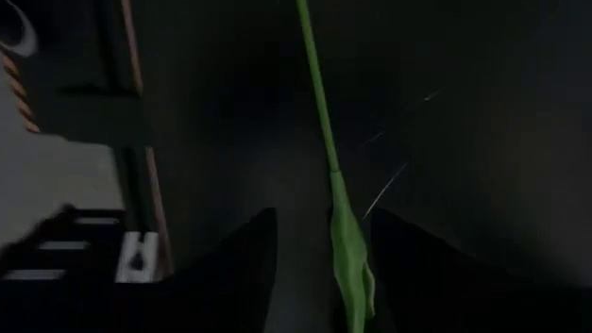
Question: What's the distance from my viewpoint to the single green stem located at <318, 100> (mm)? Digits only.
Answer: 147

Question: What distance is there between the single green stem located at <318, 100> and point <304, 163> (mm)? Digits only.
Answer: 33

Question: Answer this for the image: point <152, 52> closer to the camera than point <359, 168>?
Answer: yes

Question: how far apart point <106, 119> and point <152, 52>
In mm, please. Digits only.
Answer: 41

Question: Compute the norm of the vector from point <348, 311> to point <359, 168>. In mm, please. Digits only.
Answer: 74

